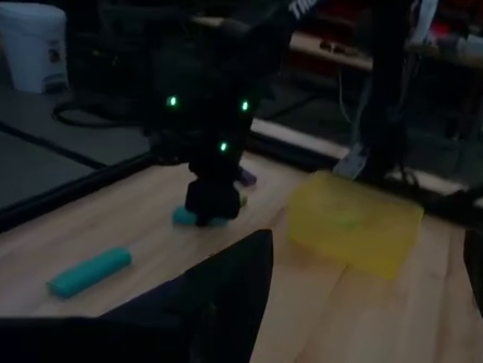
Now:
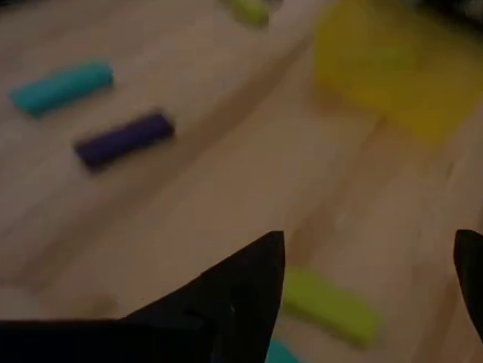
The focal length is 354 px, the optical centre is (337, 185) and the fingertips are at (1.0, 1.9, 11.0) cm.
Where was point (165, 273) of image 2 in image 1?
out of view
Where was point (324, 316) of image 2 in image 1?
out of view
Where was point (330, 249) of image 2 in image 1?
out of view
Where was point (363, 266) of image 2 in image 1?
out of view
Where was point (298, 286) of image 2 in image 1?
out of view
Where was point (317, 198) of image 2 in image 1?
[302, 341]
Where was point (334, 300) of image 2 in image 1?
out of view
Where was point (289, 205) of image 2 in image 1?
[281, 351]
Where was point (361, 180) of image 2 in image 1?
[336, 320]
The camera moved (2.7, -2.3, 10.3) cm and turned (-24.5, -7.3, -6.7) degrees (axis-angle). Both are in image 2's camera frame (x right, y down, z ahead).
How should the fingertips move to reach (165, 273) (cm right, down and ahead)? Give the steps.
Match in image 1: out of view, so can't triangulate
Estimated depth ≈ 25.0 cm
Right of the camera = (x - centre x) * depth / focal length = (165 - 337) * 25.0 / 354 = -12.1 cm
Down from the camera = (y - centre y) * depth / focal length = (273 - 185) * 25.0 / 354 = 6.2 cm
Offset = (right, down, depth) - fingertips = (-12.1, 6.2, 25.0) - (1.0, 1.9, 11.0) = (-13.1, 4.3, 14.0) cm
Is that point where the fingertips would close? no
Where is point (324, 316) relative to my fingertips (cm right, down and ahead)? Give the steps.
Match in image 1: out of view, so can't triangulate
Estimated depth ≈ 24.7 cm
Right of the camera = (x - centre x) * depth / focal length = (324 - 337) * 24.7 / 354 = -0.9 cm
Down from the camera = (y - centre y) * depth / focal length = (316 - 185) * 24.7 / 354 = 9.1 cm
Offset = (right, down, depth) - fingertips = (-0.9, 9.1, 24.7) - (1.0, 1.9, 11.0) = (-1.9, 7.2, 13.7) cm
Is that point where the fingertips would close? no
